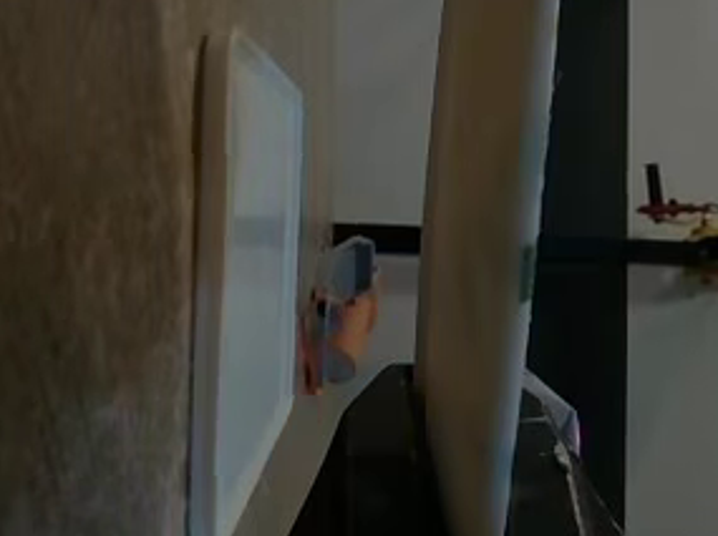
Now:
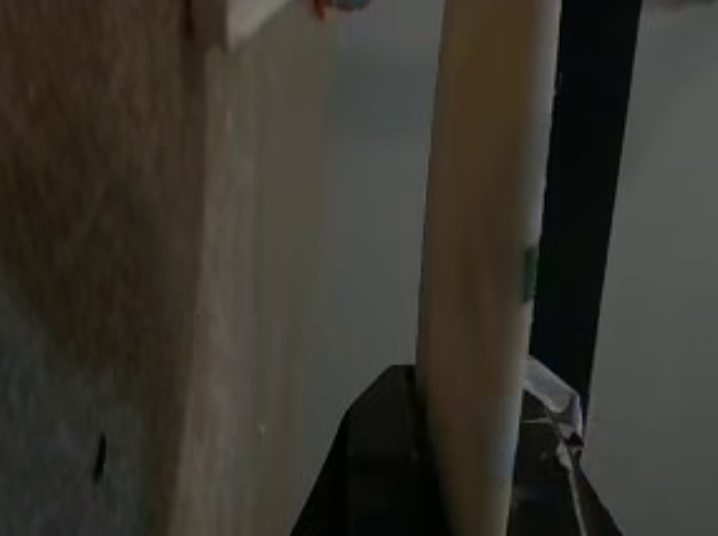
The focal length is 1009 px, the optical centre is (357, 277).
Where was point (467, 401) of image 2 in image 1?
on the gripper
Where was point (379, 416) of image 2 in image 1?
on the gripper
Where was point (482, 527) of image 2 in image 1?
on the gripper
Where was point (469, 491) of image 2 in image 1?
on the gripper
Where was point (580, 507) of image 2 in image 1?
on the gripper
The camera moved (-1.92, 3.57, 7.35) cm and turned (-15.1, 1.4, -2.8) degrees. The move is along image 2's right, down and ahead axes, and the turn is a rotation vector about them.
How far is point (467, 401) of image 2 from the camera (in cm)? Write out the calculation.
Same point in image 1: it moves with the camera, so can't triangulate
Estimated depth ~ 7.1 cm
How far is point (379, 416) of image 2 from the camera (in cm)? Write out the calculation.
Same point in image 1: it moves with the camera, so can't triangulate
Estimated depth ~ 8.4 cm
